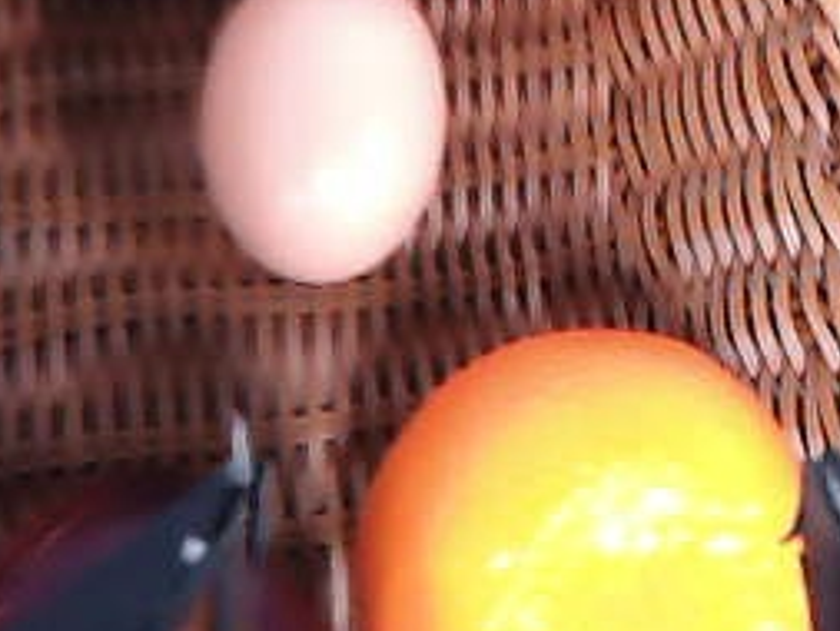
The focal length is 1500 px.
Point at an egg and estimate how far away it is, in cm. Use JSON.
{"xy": [320, 101], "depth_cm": 25.6}
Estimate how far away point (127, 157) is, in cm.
28.4
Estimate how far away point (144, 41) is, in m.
0.292
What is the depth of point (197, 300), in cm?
28.0
